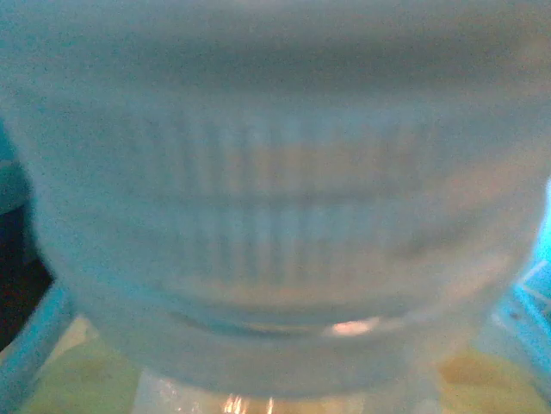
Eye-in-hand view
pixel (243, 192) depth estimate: 11.0 cm.
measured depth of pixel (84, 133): 11.0 cm.
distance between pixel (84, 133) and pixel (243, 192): 5.6 cm.
